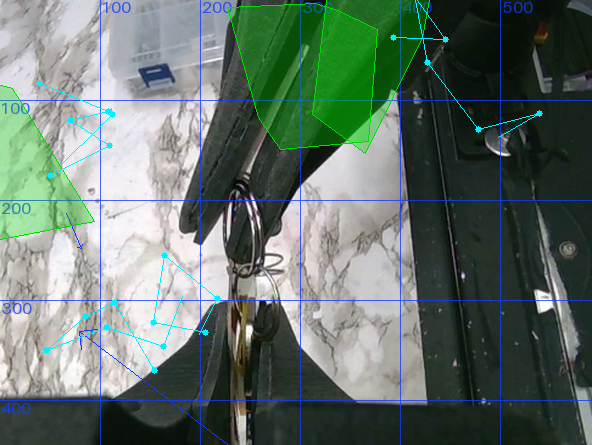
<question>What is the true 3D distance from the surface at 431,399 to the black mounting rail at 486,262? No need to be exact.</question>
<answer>roughly 0.11 metres</answer>
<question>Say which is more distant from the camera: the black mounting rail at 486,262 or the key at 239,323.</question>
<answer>the black mounting rail</answer>
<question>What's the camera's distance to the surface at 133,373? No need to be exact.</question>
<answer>roughly 0.35 metres</answer>
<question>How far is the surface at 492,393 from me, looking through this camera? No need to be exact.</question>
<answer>roughly 0.32 metres</answer>
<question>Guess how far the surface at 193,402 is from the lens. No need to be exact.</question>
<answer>roughly 0.07 metres</answer>
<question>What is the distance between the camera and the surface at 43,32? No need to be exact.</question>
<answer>roughly 0.52 metres</answer>
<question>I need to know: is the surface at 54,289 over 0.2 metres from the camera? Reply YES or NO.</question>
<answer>YES</answer>
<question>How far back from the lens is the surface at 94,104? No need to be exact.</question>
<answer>roughly 0.47 metres</answer>
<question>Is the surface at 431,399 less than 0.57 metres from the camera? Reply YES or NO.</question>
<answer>YES</answer>
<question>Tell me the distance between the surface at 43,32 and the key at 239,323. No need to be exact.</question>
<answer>roughly 0.53 metres</answer>
